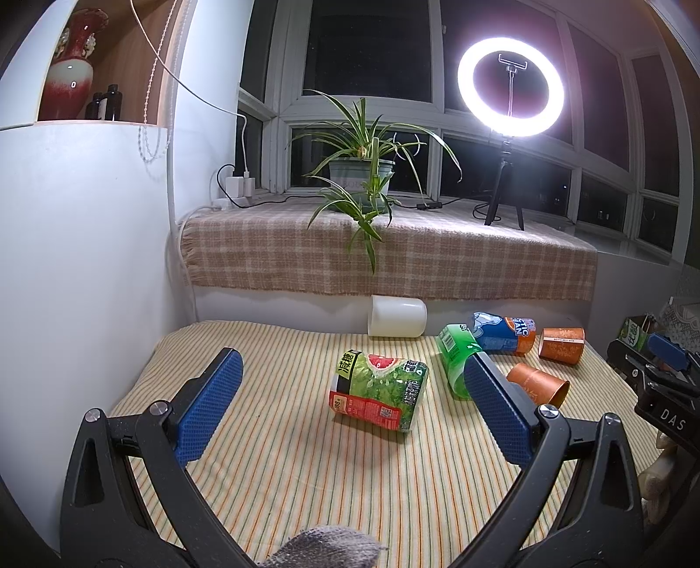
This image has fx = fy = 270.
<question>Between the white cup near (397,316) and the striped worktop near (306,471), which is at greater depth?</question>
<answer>white cup</answer>
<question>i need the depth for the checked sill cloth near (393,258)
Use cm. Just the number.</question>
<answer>46.4</answer>
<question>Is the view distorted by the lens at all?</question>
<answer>Yes, it has a wide-angle look, with the edges of the room appearing curved.</answer>
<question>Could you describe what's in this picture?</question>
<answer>A gripper with blue pads reaches over a striped cloth where cups and packaged items lie on their sides, with a plant and a ring light on a cloth-covered window sill behind.</answer>
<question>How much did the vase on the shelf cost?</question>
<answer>The photo can't tell me that.</answer>
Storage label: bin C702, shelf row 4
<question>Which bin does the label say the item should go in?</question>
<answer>Bin C702</answer>
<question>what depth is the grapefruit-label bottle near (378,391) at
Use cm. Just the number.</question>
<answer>25.7</answer>
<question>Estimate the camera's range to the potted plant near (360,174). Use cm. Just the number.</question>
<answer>52.4</answer>
